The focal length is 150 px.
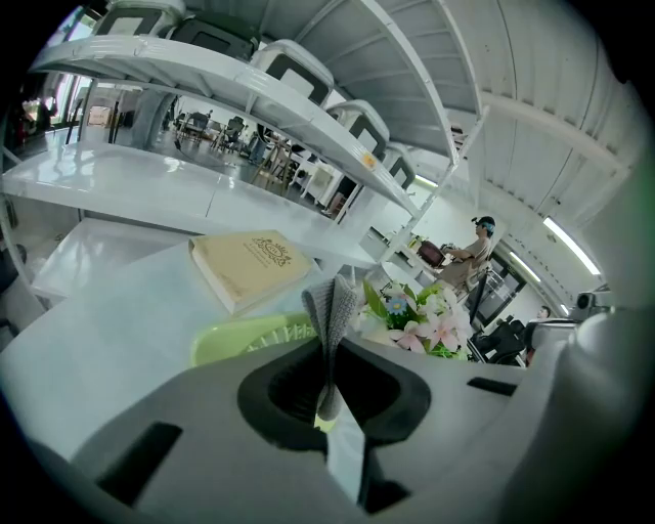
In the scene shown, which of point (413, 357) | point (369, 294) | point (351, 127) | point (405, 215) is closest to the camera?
point (413, 357)

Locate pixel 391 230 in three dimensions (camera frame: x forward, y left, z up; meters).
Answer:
(4.571, -1.991, 0.926)

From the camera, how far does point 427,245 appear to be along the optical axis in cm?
177.8

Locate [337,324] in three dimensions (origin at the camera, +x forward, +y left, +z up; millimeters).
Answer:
(93, -6, -41)

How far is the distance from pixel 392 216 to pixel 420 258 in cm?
318.8

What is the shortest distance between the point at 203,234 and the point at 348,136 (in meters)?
0.512

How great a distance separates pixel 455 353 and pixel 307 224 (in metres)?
0.797

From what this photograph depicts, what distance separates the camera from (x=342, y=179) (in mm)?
2809

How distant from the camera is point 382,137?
605mm

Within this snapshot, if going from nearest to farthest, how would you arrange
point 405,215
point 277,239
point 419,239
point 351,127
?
1. point 277,239
2. point 351,127
3. point 419,239
4. point 405,215

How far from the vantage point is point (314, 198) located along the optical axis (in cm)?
358.6

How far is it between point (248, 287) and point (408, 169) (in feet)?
3.281

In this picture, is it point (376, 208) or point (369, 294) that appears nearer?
point (369, 294)

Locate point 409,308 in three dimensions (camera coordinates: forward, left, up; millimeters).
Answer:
(226, -133, -78)

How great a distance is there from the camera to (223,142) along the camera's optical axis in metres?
3.307

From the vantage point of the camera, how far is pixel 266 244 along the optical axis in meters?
0.325

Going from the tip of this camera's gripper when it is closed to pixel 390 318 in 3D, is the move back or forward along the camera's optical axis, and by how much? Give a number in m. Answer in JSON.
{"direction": "forward", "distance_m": 0.144}

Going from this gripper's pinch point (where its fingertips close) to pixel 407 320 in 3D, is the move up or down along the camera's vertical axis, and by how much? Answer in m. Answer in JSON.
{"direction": "down", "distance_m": 0.046}

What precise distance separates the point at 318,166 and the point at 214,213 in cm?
343.2

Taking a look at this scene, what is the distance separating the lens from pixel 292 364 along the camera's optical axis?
0.068 meters

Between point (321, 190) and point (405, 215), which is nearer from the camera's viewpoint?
point (321, 190)

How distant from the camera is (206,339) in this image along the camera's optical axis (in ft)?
0.222

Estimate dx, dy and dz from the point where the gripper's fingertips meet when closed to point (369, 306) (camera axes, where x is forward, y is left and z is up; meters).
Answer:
(0.182, -0.076, -0.038)

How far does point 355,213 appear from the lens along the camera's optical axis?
1318 mm

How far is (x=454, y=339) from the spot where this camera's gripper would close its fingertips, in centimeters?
19.3

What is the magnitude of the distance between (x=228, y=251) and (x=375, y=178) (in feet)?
1.919
